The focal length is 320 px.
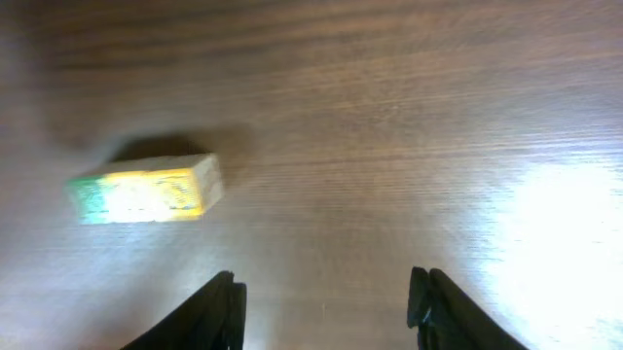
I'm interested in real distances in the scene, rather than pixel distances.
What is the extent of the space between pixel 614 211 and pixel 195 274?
0.270 meters

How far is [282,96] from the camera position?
181mm

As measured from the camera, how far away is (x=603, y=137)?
0.508ft

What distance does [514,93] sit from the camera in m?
0.156

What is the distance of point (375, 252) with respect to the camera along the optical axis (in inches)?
8.10

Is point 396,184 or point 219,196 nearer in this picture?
point 396,184

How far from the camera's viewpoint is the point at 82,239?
25.9 centimetres

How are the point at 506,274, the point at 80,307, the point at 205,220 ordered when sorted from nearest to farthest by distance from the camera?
the point at 506,274 → the point at 205,220 → the point at 80,307

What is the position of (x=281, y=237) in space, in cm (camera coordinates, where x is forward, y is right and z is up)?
(21.7, -1.8, -4.4)

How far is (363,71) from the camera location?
16.8cm

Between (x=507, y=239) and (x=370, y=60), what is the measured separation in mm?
131

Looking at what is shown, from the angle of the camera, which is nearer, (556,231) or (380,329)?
(556,231)

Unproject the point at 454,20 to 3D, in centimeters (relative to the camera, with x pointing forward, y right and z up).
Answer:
(15.1, 7.0, 7.4)

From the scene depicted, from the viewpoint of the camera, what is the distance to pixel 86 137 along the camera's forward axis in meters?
0.221

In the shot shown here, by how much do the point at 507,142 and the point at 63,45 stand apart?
10.66 inches

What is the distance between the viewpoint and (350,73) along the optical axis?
0.555 feet

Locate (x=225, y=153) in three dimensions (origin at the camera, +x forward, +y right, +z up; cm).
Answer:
(20.2, -5.3, 1.3)

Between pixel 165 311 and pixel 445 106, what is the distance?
15.6 cm

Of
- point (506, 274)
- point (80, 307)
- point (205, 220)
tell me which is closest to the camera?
point (506, 274)

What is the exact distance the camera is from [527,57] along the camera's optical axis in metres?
0.150

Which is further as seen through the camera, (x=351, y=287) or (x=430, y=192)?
(x=351, y=287)

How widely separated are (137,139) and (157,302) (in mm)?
146

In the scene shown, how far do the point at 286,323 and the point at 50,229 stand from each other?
0.700ft
